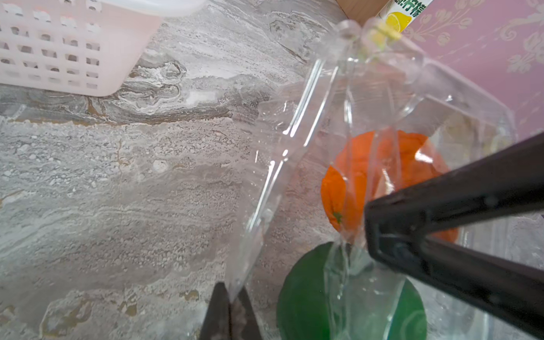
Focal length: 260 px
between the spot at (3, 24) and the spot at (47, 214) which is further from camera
spot at (47, 214)
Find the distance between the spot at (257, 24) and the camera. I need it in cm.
35.4
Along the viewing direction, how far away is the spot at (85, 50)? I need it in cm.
12.7
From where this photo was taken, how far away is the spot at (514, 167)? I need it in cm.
7.8
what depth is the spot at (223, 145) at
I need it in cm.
22.2
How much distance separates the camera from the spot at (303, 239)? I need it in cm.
22.4
